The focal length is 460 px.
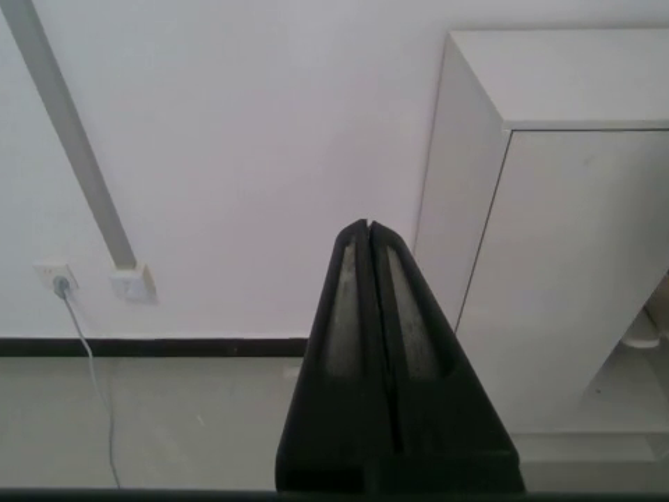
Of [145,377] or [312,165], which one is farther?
[145,377]

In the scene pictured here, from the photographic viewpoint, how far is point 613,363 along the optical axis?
3.440 ft

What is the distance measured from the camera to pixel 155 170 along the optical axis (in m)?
0.847

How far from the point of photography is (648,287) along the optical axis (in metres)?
0.633

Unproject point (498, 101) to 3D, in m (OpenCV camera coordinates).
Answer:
(0.173, -0.159, 0.486)

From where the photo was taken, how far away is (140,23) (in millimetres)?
682

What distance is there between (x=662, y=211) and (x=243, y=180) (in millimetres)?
652

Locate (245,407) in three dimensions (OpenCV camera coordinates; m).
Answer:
(-0.221, 0.390, 1.131)

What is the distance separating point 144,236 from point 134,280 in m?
0.115

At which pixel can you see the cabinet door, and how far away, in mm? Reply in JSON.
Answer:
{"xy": [584, 239], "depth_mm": 560}

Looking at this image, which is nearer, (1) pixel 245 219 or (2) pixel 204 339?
(1) pixel 245 219

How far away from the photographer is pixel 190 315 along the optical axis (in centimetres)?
112.7

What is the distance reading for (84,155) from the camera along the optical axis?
0.810 metres

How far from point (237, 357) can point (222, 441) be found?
0.724 ft

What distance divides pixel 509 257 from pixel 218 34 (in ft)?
1.744

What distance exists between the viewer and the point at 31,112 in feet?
2.528

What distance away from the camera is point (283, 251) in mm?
985

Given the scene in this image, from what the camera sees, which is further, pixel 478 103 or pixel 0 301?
pixel 0 301
